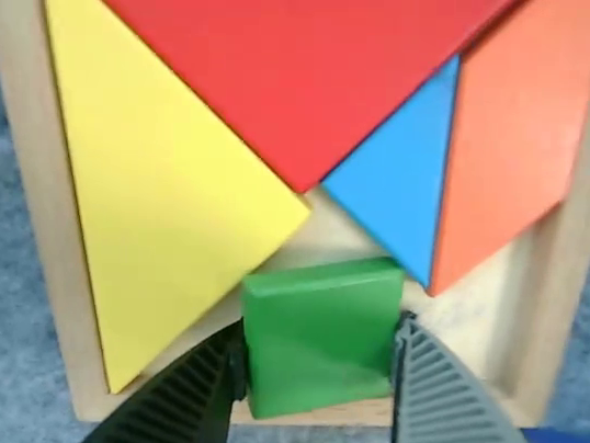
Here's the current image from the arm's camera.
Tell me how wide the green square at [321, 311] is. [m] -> Approximately 0.034 m
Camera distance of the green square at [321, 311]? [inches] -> Approximately 4.2 in
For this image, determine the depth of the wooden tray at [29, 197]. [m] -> Approximately 0.101 m
